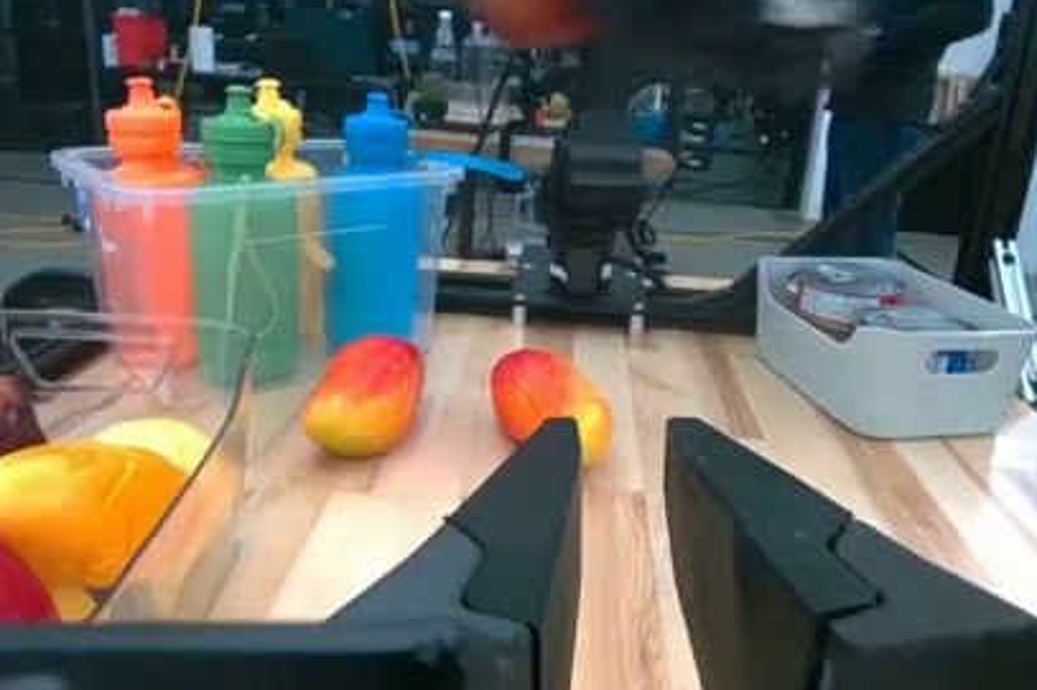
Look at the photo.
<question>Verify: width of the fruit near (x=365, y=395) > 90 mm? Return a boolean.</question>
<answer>False</answer>
